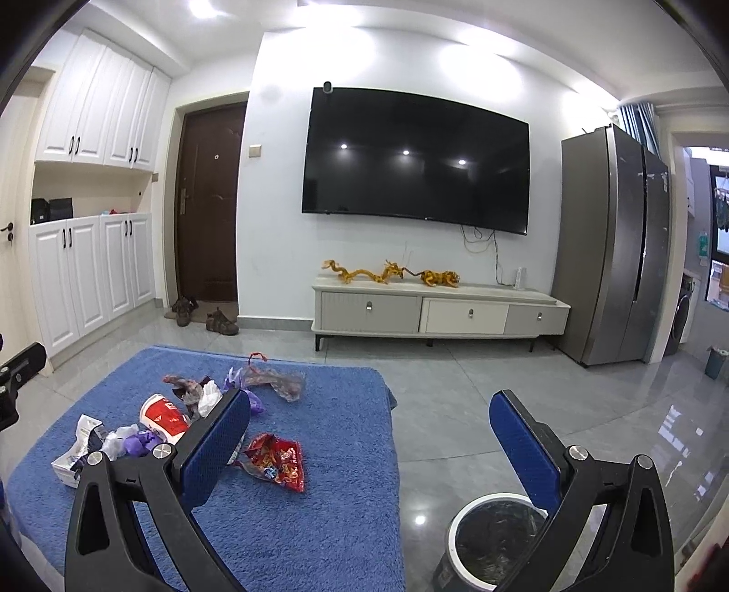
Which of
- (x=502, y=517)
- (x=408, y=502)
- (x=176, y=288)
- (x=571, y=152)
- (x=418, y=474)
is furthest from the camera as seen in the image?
(x=176, y=288)

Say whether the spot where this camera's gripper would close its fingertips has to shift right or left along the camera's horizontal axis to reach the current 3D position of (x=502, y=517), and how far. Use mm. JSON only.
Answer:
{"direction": "right", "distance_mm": 302}

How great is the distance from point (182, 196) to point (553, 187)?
11.204 feet

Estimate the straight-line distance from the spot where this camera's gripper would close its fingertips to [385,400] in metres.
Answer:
0.385

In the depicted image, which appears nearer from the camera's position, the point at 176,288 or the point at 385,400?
the point at 385,400

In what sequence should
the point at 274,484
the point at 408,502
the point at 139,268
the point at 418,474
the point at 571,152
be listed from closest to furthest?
the point at 274,484 < the point at 408,502 < the point at 418,474 < the point at 571,152 < the point at 139,268

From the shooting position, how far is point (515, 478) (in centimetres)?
77.1

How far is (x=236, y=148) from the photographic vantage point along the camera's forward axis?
83.49 inches

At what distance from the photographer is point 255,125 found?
1548 mm

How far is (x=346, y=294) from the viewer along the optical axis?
1614mm

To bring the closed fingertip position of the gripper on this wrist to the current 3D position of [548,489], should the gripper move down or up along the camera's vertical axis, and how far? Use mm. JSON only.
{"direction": "down", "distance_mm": 17}

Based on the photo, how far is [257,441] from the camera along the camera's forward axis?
0.987ft

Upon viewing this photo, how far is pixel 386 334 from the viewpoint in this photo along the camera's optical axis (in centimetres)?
171.1

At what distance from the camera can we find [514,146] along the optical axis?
159.3 cm

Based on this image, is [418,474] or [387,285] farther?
[387,285]

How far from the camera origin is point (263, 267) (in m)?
1.849

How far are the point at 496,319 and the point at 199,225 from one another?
2.728m

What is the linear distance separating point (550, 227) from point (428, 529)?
7.260ft

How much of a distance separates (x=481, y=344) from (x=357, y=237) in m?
1.170

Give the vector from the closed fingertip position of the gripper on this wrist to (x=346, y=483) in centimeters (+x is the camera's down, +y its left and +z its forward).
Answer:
(17.9, 2.9, 17.5)

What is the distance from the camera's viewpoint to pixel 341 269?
68.27 inches

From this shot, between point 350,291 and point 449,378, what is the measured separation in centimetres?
73.8

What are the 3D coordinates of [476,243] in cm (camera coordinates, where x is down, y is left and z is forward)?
(-47.7, -75.9, 186.2)

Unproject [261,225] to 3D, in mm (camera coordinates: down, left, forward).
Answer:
(-579, 735, 1762)

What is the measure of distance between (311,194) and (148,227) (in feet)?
5.937

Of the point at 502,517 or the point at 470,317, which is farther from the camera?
the point at 470,317

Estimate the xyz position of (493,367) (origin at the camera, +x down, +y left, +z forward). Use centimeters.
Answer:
(35.7, -77.7, 161.7)
